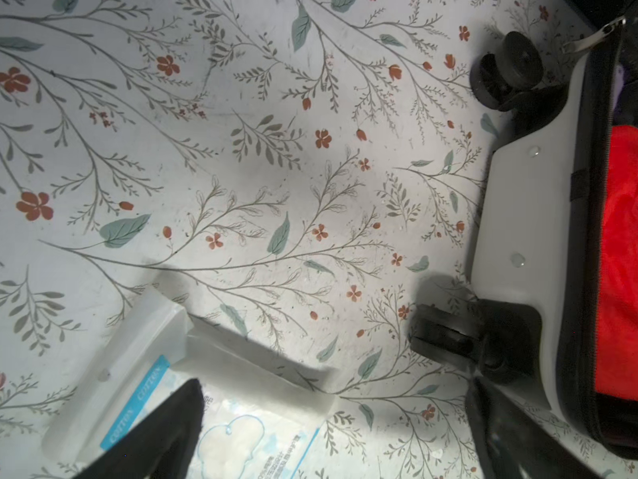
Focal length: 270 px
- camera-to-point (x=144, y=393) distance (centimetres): 18
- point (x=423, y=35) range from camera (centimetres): 28
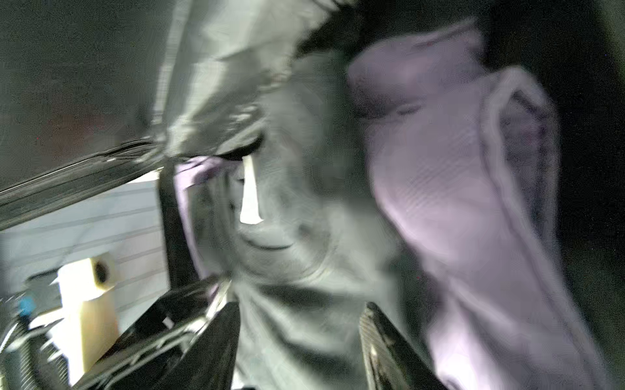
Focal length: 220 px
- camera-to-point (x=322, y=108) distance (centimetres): 10
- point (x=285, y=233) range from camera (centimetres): 14
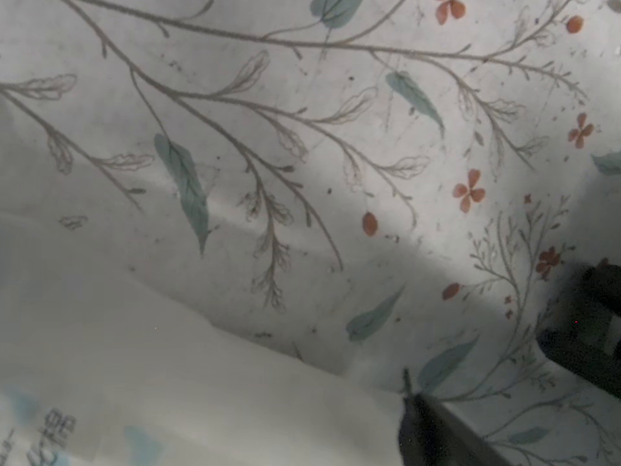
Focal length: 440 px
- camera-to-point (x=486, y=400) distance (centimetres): 22
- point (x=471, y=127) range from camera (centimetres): 16
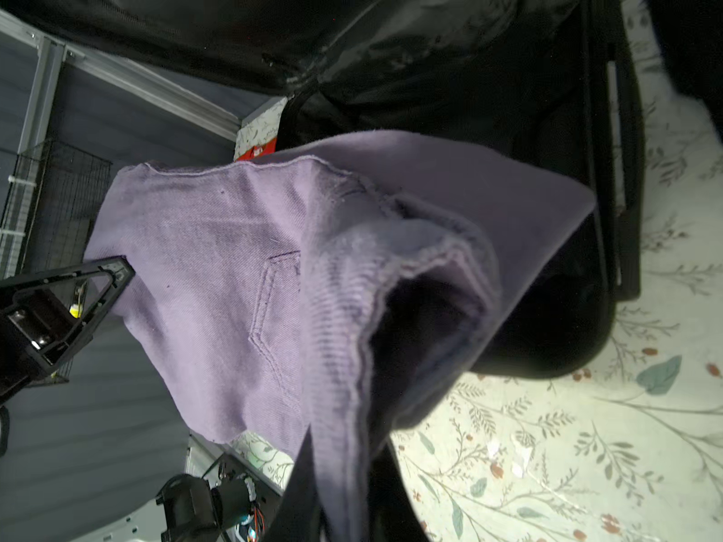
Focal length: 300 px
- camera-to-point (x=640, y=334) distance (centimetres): 25
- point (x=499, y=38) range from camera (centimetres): 30
